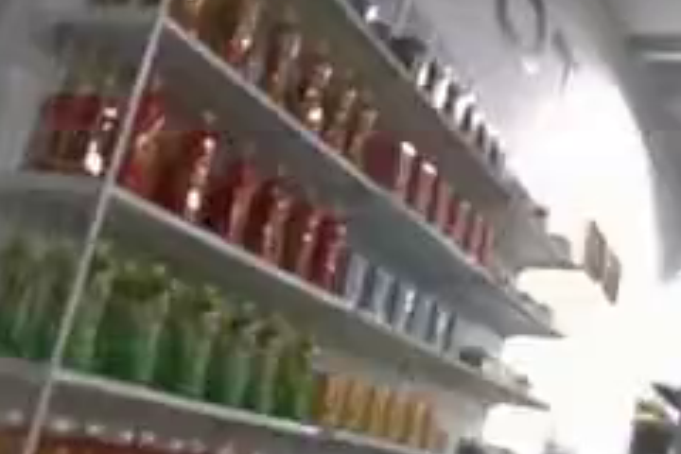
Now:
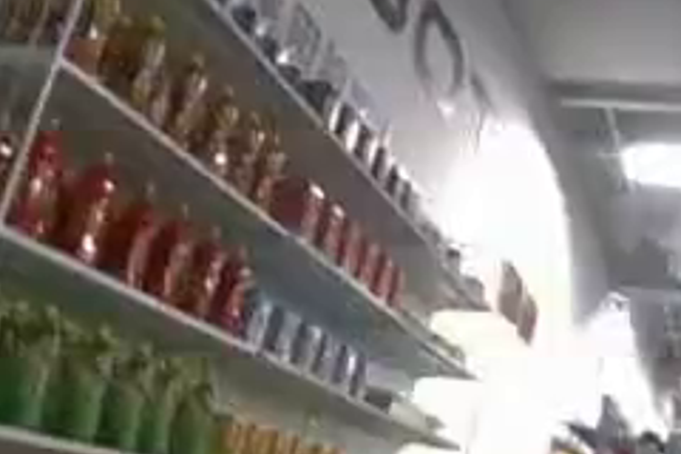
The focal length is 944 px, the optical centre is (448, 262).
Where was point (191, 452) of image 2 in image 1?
[293, 409]
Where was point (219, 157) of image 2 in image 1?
[314, 115]
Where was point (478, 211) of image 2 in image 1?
[563, 168]
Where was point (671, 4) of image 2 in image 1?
out of view
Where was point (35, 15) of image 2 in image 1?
out of view
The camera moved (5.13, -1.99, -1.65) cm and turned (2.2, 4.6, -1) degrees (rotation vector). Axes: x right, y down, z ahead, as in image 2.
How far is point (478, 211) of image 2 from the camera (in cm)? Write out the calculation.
In image 1: (563, 168)
Lens distortion: small
Corrected for the turn = (563, 168) rotated by (-2.2, -4.6, 1) degrees = (488, 206)
Shift in x = 488 - 478 = 10 px
Pixels from centre = 488 - 448 = 40 px
Depth = (focal length * move right - pixels from centre * move ahead) / shift = (944 * 5.13 - 40 * (-1.65)) / 10 = (4842.72 - (-66)) / 10 = 4908.72 / 10 = 490.9 cm
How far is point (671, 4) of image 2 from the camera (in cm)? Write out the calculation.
In image 1: out of view, so can't triangulate
Depth: about 456.2 cm
